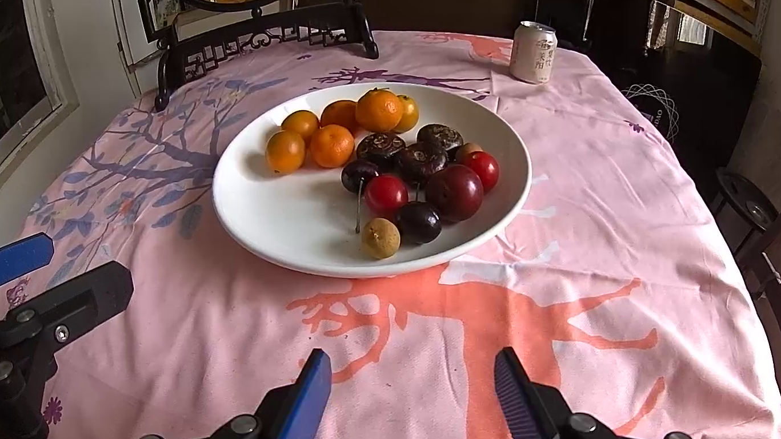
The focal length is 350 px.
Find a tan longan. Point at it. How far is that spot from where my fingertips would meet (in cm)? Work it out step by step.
Where the fingertips would meet: at (418, 363), depth ≈ 12.9 cm
Tan longan: at (379, 237), depth ≈ 21.2 cm
Ahead = object depth - fingertip depth = 21.2 - 12.9 = 8.3 cm
Right of the fingertips ≈ -2.3 cm
Down from the fingertips ≈ -5.4 cm
Total distance = √(ahead² + right² + down²) = √(8.3² + (-2.3)² + (-5.4)²) = 10.2 cm
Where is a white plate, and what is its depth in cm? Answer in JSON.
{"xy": [283, 231], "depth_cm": 24.0}
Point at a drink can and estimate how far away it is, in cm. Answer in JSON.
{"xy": [532, 52], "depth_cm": 41.4}
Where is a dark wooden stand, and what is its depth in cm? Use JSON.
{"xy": [269, 23], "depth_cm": 45.3}
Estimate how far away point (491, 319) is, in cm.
20.8
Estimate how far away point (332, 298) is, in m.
0.21
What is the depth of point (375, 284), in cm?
22.1
